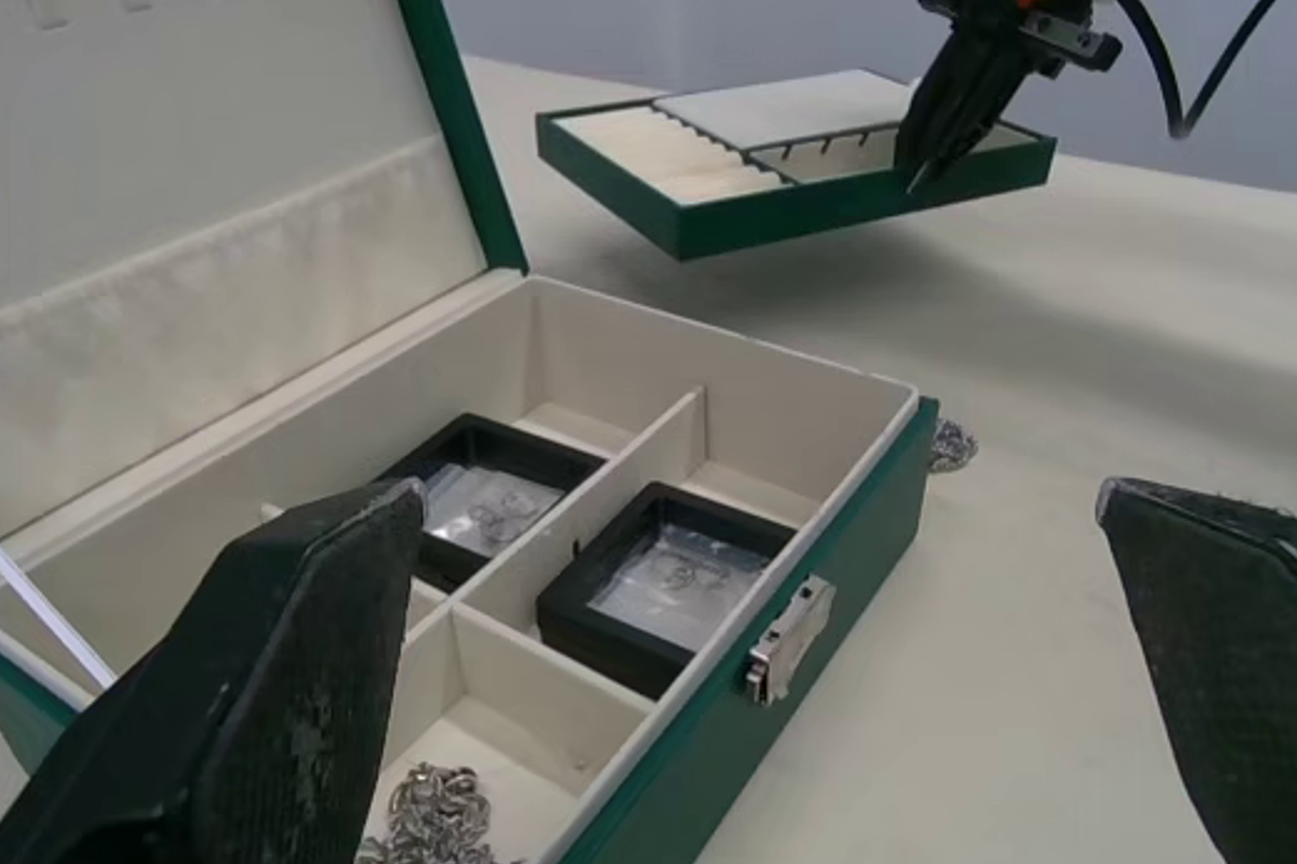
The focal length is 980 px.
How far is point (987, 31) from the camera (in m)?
0.39
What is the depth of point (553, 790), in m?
0.25
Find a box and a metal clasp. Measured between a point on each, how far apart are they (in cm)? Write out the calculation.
Box: pixel (207, 265), depth ≈ 28.6 cm
Metal clasp: pixel (782, 651), depth ≈ 22.5 cm
Gap in the image plane ≈ 19.0 cm
Depth gap = 28.6 − 22.5 = 6.1 cm
Straight-line distance = √(gap in the image plane² + depth gap²) = √(19.0² + 6.1²) = 20.0 cm
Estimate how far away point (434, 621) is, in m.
0.25
